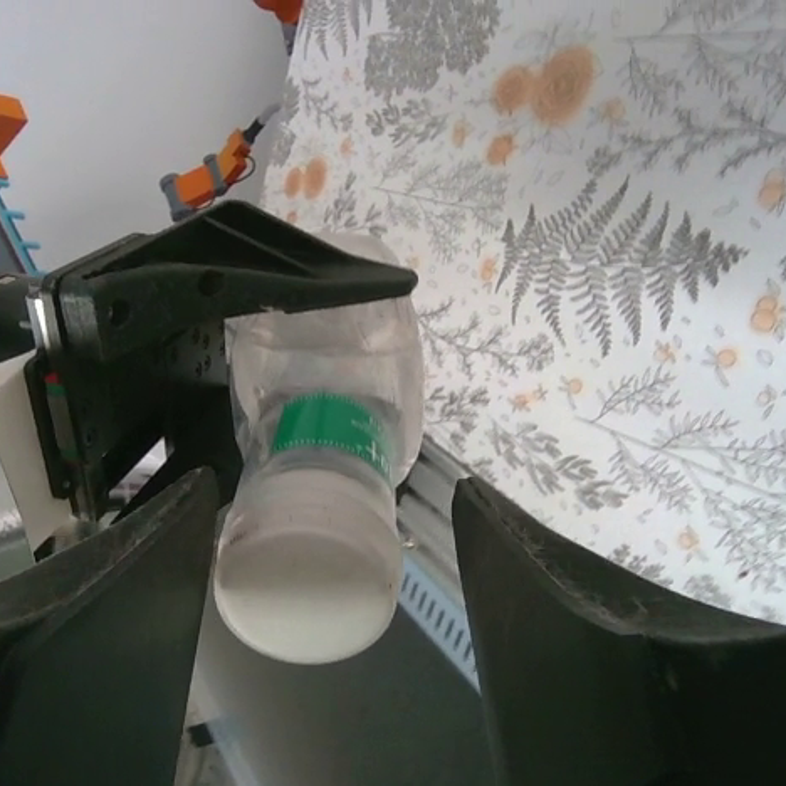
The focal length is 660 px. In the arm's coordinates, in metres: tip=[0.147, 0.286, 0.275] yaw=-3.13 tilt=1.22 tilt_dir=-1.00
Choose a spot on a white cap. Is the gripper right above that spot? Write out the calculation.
White cap: at (309, 553)
Spot straight below the gripper: (333, 485)
Offset right in the picture ≈ 0.011 m, ignoring height (the point only appears left of the landing spot because of the viewpoint)
Offset up in the picture ≈ -0.012 m
Picture right, in the arm's axes = (cos(yaw), sin(yaw)) = (cos(-3.13), sin(-3.13)) = (-1.000, -0.012)
Picture up, in the arm's axes = (-sin(yaw), cos(yaw)) = (0.012, -1.000)
Move = offset right × picture right + offset up × picture up = 0.011 × (-1.000, -0.012) + (-0.012) × (0.012, -1.000) = (-0.011, 0.012) m
Goal = tip + move = (0.147, 0.286) + (-0.011, 0.012) = (0.136, 0.298) m
Distance to move = √((-0.011)² + 0.012²) = 0.016 m
Lined up (within 0.02 m)? 0.016 < 0.02, so yes
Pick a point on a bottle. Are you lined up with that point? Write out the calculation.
Bottle: at (324, 382)
Spot straight below the gripper: (333, 485)
Offset right in the picture ≈ -0.039 m
Offset up in the picture ≈ 0.027 m
Picture right, in the arm's axes = (cos(yaw), sin(yaw)) = (cos(-3.13), sin(-3.13)) = (-1.000, -0.012)
Picture up, in the arm's axes = (-sin(yaw), cos(yaw)) = (0.012, -1.000)
Move = offset right × picture right + offset up × picture up = -0.039 × (-1.000, -0.012) + 0.027 × (0.012, -1.000) = (0.039, -0.027) m
Goal = tip + move = (0.147, 0.286) + (0.039, -0.027) = (0.186, 0.259) m
Distance to move = √(0.039² + (-0.027)²) = 0.047 m
Lined up (within 0.02 m)? 0.047 ≥ 0.02, so no
